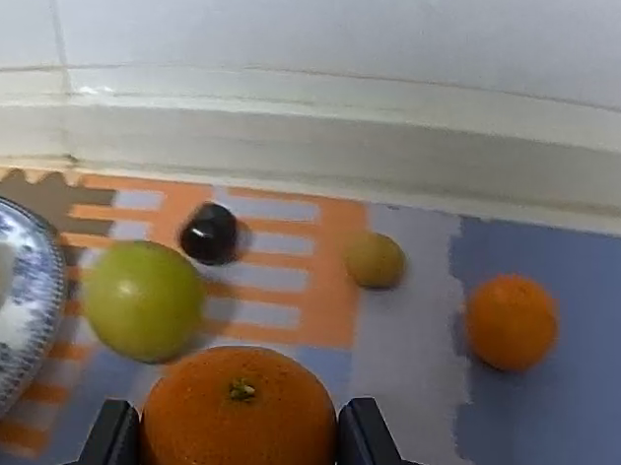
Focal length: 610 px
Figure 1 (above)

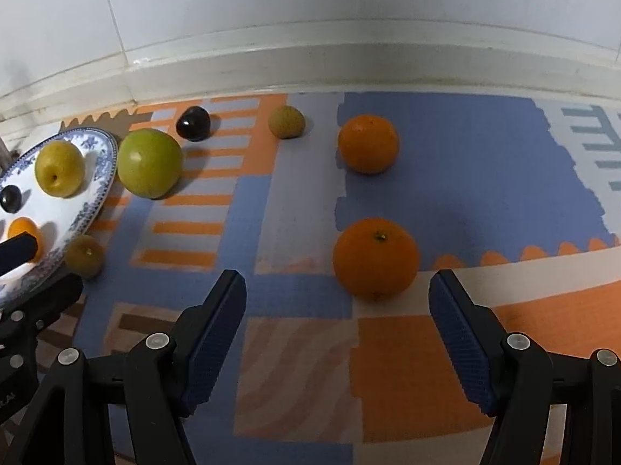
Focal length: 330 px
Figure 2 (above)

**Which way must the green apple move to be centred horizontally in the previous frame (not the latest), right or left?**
Right.

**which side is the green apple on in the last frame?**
Left.

